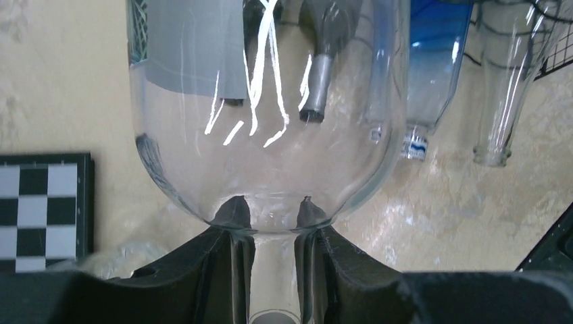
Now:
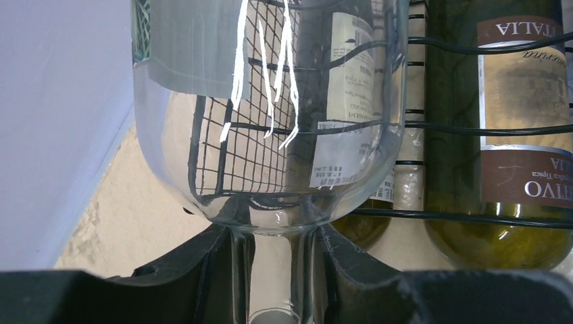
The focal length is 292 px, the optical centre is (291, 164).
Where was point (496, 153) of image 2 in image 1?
out of view
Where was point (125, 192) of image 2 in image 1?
out of view
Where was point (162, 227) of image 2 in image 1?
[100, 17]
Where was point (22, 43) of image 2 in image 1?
out of view
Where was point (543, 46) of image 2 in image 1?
out of view
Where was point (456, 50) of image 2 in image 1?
out of view
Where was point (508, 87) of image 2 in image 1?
out of view
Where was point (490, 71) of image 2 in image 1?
out of view
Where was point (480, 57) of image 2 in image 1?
out of view
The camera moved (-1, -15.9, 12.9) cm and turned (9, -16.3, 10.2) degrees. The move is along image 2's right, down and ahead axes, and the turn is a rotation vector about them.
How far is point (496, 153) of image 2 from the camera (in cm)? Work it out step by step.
Match in image 1: out of view, so can't triangulate
Estimated depth ≈ 14.7 cm
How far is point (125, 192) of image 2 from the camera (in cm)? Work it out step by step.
Match in image 1: out of view, so can't triangulate
Estimated depth ≈ 35.1 cm
